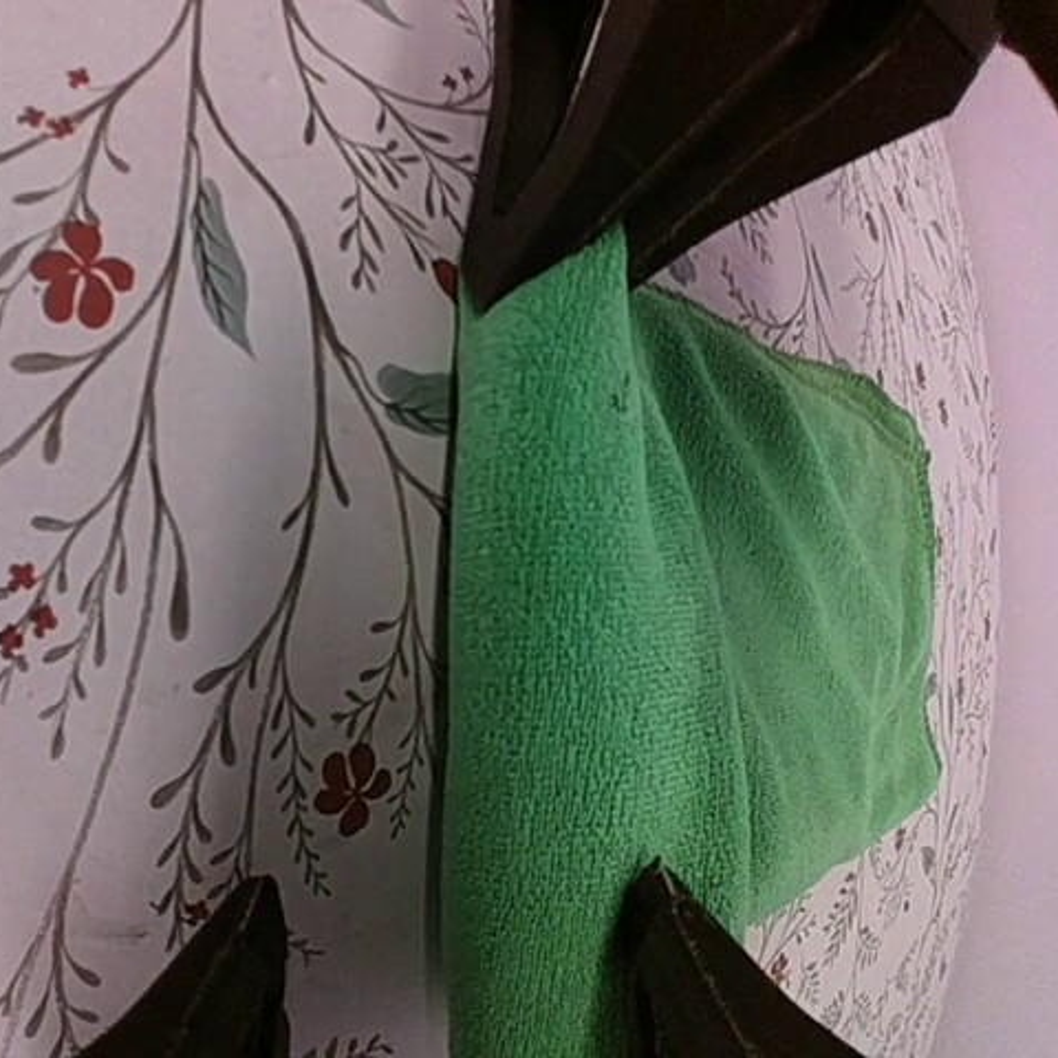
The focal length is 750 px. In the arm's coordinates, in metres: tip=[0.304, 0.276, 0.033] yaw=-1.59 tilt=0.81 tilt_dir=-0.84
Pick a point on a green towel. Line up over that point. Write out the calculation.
Green towel: pixel (691, 627)
Going straight down, the gripper lands at: (456, 908)
Error right in the picture ≈ 0.032 m
Error up in the picture ≈ 0.038 m
Picture right, in the arm's axes = (cos(yaw), sin(yaw)) = (cos(-1.59), sin(-1.59)) = (-0.019, -1.000)
Picture up, in the arm's axes = (-sin(yaw), cos(yaw)) = (1.000, -0.019)
Move = error right × picture right + error up × picture up = 0.032 × (-0.019, -1.000) + 0.038 × (1.000, -0.019) = (0.037, -0.033) m
New position = tip + move = (0.304, 0.276) + (0.037, -0.033) = (0.341, 0.243) m
Distance to move = √(0.037² + (-0.033)²) = 0.050 m
Lined up before moving (within 0.02 m)? 0.050 ≥ 0.02, so no
